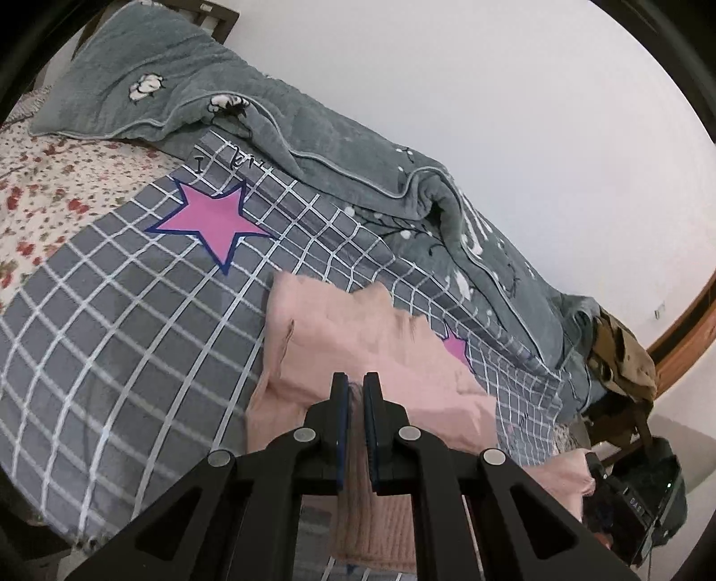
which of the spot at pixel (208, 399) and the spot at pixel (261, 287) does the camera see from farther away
The more distant is the spot at pixel (261, 287).

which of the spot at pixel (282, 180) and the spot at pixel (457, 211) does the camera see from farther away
The more distant is the spot at pixel (457, 211).

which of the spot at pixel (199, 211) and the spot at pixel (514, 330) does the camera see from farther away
The more distant is the spot at pixel (514, 330).

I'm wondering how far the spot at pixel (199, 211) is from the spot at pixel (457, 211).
Around 44.4 centimeters.

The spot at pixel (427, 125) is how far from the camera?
That's 67.0 centimeters.

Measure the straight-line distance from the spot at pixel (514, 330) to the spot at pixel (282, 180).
My estimate is 57.8 centimeters.

